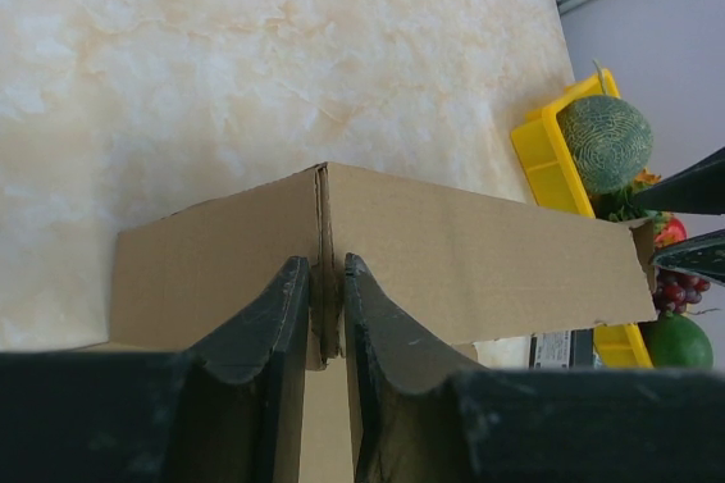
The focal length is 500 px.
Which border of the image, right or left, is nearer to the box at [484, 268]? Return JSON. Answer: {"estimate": "right"}
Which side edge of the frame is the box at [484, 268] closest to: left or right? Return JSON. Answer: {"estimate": "right"}
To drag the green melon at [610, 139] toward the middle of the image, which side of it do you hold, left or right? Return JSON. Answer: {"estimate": "left"}
